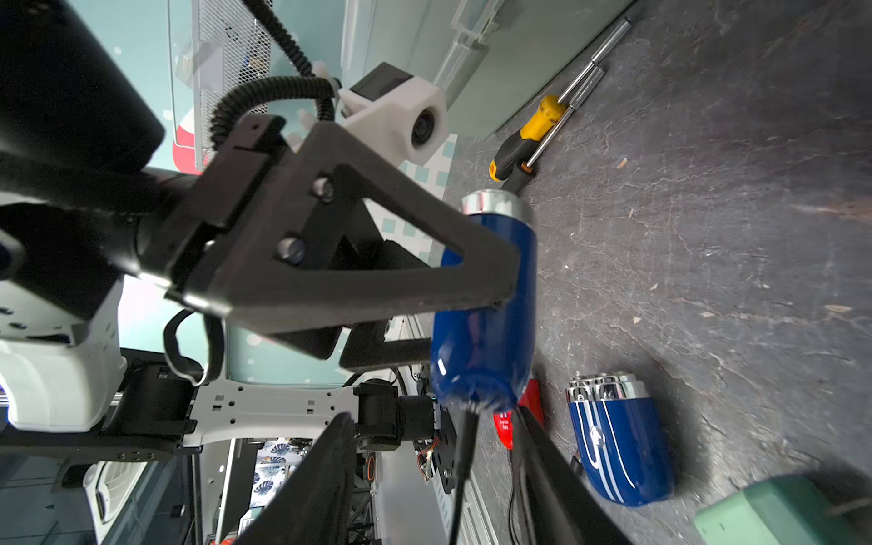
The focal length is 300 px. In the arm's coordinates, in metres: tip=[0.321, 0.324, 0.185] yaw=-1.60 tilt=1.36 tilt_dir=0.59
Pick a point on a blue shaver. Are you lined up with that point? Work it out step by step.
Blue shaver: at (491, 359)
Going straight down, the gripper lands at: (762, 437)
Gap right in the picture ≈ 0.019 m (measured parallel to the ground, though from here the point appears left of the landing spot)
Gap up in the picture ≈ 0.020 m
Picture right, in the arm's axes = (cos(yaw), sin(yaw)) = (cos(-1.60), sin(-1.60)) = (-0.029, -1.000)
Picture up, in the arm's axes = (-sin(yaw), cos(yaw)) = (1.000, -0.029)
Move = gap right * picture right + gap up * picture up = 0.019 * (-0.029, -1.000) + 0.020 * (1.000, -0.029) = (0.019, -0.020) m
New position = tip + move = (0.321, 0.324) + (0.019, -0.020) = (0.340, 0.304) m
Length of the move = sqrt(0.019^2 + (-0.020)^2) = 0.028 m
Lined up (within 0.02 m)? 0.028 >= 0.02, so no
